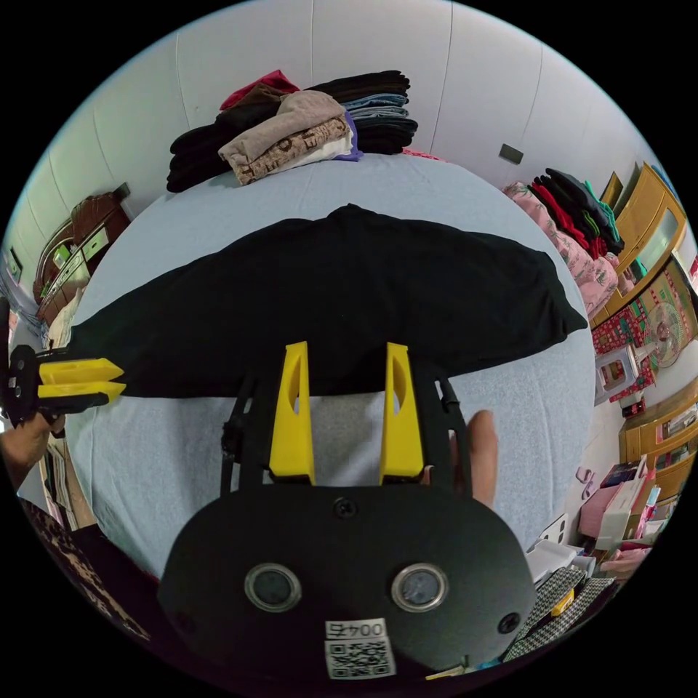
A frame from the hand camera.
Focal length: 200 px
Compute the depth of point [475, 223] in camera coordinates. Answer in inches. 12.7 in
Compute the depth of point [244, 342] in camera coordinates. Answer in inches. 7.6 in
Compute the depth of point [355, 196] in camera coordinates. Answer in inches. 13.3 in
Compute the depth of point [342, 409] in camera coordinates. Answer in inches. 7.1 in
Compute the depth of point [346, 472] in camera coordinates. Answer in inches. 6.3 in
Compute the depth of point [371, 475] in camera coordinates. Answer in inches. 6.2 in
